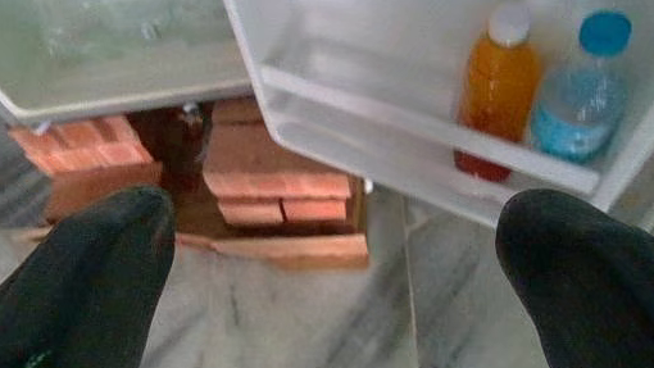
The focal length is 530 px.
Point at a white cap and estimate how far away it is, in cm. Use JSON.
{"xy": [508, 25], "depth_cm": 38.7}
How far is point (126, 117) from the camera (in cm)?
82.7
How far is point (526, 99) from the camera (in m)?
0.421
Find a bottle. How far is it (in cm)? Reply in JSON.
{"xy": [582, 95], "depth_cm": 38.3}
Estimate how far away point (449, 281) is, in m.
0.807
